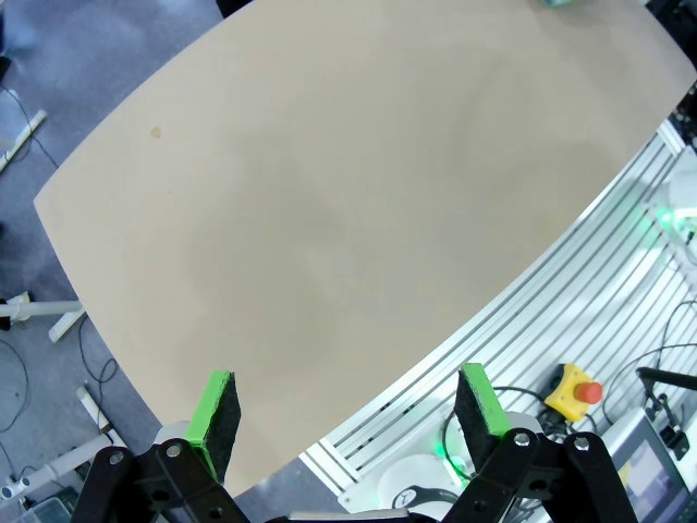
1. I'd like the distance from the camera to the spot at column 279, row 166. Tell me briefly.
519 millimeters.
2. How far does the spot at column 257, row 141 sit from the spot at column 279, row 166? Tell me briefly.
51 millimeters or so.
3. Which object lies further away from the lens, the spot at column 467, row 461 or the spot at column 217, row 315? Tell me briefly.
It would be the spot at column 467, row 461.
